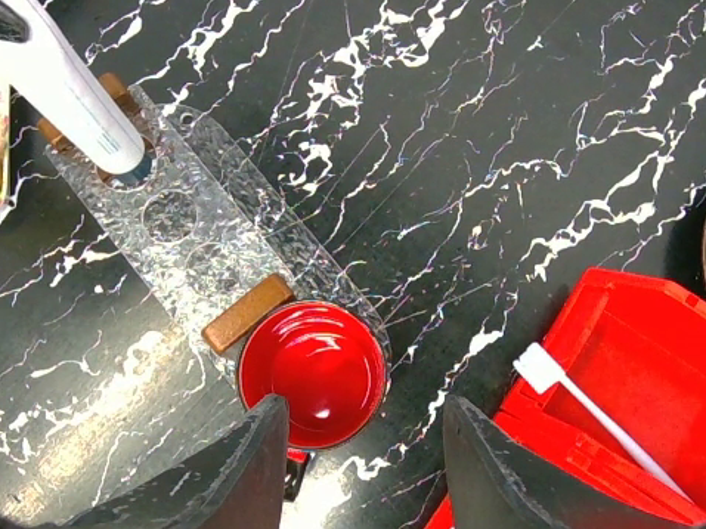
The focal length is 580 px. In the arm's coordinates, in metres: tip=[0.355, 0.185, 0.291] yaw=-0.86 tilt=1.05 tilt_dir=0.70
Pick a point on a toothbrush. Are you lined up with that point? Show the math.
Toothbrush: pixel (538, 367)
Where the gripper would land if lowered vertically: (366, 428)
Offset right in the image ≈ 0.111 m
Offset up in the image ≈ 0.039 m
Image right, in the arm's axes = (cos(yaw), sin(yaw)) = (cos(-0.86), sin(-0.86)) = (0.652, -0.758)
Image up, in the arm's axes = (-sin(yaw), cos(yaw)) = (0.758, 0.652)
Move = offset right · image right + offset up · image up = 0.111 · (0.652, -0.758) + 0.039 · (0.758, 0.652) = (0.102, -0.059) m
Target = tip + move = (0.355, 0.185) + (0.102, -0.059) = (0.457, 0.126) m
Length of the move = √(0.102² + (-0.059)²) = 0.118 m
Lined up (within 0.02 m)? 0.118 ≥ 0.02, so no
